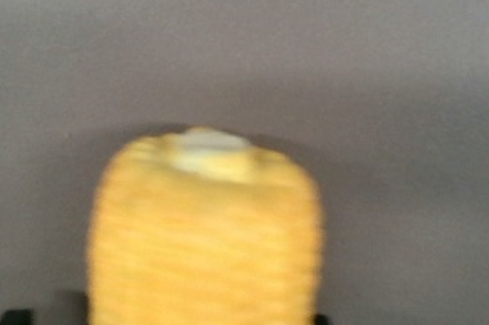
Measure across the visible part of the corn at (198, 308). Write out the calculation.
Physical span ~ 4.8 cm
Edge pixels: (91, 307), (313, 310)
Span in pixels = sqrt((313 - 91)**2 + (310 - 307)**2) = 222 px
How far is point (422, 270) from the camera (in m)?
0.158
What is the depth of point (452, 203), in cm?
15.3
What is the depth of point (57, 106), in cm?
15.5
